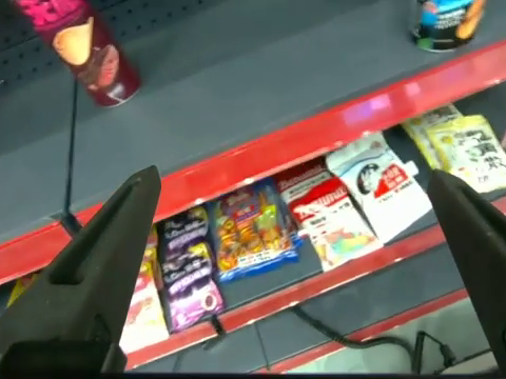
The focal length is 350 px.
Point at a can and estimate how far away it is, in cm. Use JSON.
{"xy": [65, 20], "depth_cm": 35.1}
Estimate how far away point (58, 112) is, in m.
0.465
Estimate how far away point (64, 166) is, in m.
0.394
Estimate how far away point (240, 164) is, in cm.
34.6
